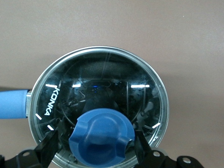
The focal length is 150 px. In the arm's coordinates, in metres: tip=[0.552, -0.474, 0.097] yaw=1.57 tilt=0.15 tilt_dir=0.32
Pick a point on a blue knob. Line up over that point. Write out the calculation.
Blue knob: pixel (101, 136)
Going straight down, the gripper lands at: (96, 134)
Error right in the image ≈ 0.005 m
Error up in the image ≈ 0.018 m
Image right, in the arm's axes = (cos(yaw), sin(yaw)) = (cos(1.57), sin(1.57)) = (0.001, 1.000)
Image up, in the arm's axes = (-sin(yaw), cos(yaw)) = (-1.000, 0.001)
Move = error right × image right + error up × image up = 0.005 × (0.001, 1.000) + 0.018 × (-1.000, 0.001) = (-0.018, 0.005) m
Target = tip + move = (0.552, -0.474) + (-0.018, 0.005) = (0.534, -0.469) m
Length of the move = √((-0.018)² + 0.005²) = 0.019 m
Lined up before the move (within 0.02 m)? 0.019 < 0.02, so yes
